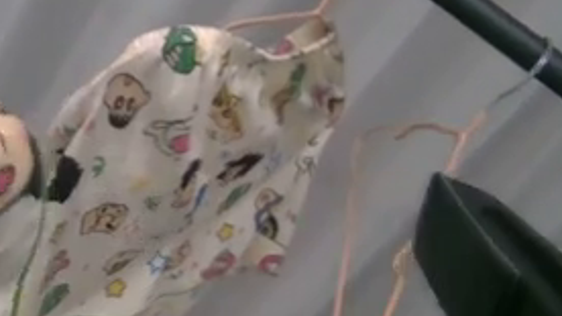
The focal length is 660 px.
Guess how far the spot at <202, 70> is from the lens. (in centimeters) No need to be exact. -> 52
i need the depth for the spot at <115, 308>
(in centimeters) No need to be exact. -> 67
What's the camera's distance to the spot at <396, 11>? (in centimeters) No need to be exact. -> 116
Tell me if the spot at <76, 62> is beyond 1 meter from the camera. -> yep
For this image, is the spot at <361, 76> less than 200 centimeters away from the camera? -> yep
